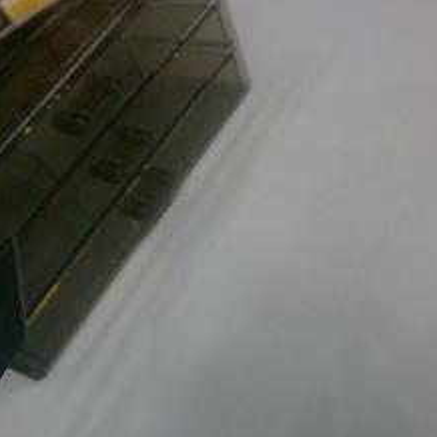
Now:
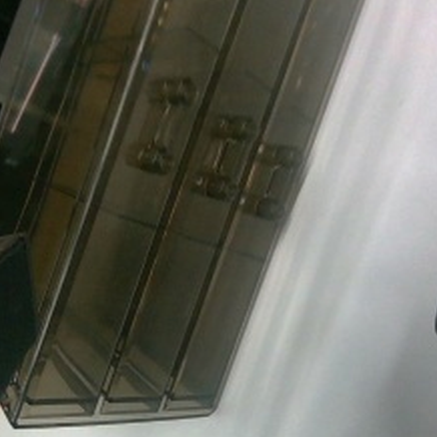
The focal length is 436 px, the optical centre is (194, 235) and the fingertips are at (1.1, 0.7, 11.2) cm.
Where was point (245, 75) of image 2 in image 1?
[153, 105]
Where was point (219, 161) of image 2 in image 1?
[118, 156]
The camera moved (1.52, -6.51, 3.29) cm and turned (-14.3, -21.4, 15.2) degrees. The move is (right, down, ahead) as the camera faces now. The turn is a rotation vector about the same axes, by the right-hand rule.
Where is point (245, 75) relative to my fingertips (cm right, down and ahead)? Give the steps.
Same point in image 1: (153, 105)
Lens distortion: small
Without the rotation = (153, 105) rotated by (14.3, 21.4, -15.2) degrees = (269, -35)
Disparity in y = -35 - 75 = -110 px
Pixels from centre = -35 - 235 = -270 px
Depth = (focal length * move down - pixels from centre * move ahead) / disparity = (436 * (-6.51) - (-270) * 3.29) / (-110) = (-2838.36 - (-888.3)) / (-110) = -1950.06 / (-110) = 17.7 cm
Right of the camera = (x - centre x) * depth / focal length = (245 - 194) * 17.7 / 436 = 2.1 cm
Down from the camera = (y - centre y) * depth / focal length = (75 - 235) * 17.7 / 436 = -6.5 cm
From the fingertips = (right, down, depth) - fingertips = (2.1, -6.5, 17.7) - (1.1, 0.7, 11.2) = (1.0, -7.2, 6.5) cm
Would closing now pinch that exact spot? no
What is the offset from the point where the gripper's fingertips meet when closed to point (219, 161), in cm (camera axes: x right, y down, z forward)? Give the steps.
Same point in image 1: (118, 156)
Lens distortion: small
Without the rotation = (118, 156) rotated by (14.3, 21.4, -15.2) degrees = (247, 39)
Disparity in y = 39 - 161 = -122 px
Pixels from centre = 39 - 235 = -196 px
Depth = (focal length * move down - pixels from centre * move ahead) / disparity = (436 * (-6.51) - (-196) * 3.29) / (-122) = (-2838.36 - (-644.84)) / (-122) = -2193.52 / (-122) = 18.0 cm
Right of the camera = (x - centre x) * depth / focal length = (219 - 194) * 18.0 / 436 = 1.0 cm
Down from the camera = (y - centre y) * depth / focal length = (161 - 235) * 18.0 / 436 = -3.1 cm
From the fingertips = (right, down, depth) - fingertips = (1.0, -3.1, 18.0) - (1.1, 0.7, 11.2) = (-0.1, -3.8, 6.8) cm
Would closing now pinch that exact spot? no
